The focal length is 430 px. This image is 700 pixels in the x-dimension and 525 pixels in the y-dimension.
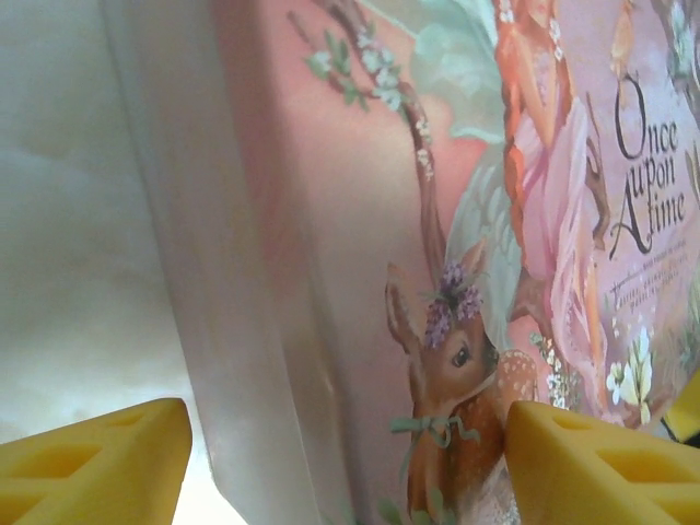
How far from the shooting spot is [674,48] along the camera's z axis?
0.161 metres

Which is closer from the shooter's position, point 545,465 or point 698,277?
point 545,465

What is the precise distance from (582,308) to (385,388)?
76 mm

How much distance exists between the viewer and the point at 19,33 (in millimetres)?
109

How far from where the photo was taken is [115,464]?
0.066 meters

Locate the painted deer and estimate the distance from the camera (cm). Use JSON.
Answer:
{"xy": [454, 372], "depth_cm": 8.1}

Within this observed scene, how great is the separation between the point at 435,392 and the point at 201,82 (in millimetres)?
69

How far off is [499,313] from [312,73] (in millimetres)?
60

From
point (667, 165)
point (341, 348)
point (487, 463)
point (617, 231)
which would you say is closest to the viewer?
point (341, 348)

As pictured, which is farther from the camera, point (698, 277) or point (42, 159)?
point (698, 277)

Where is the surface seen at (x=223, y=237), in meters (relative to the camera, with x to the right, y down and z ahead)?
(-0.022, -0.005, 0.081)

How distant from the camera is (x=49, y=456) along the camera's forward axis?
0.233 ft

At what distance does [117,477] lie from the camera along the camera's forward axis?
0.218ft

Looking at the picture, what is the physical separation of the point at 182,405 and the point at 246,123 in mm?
61

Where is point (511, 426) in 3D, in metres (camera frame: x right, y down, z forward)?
(0.036, 0.034, 0.091)

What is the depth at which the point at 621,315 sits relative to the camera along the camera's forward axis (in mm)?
135

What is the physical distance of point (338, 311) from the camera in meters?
0.065

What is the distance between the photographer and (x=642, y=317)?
0.146 metres
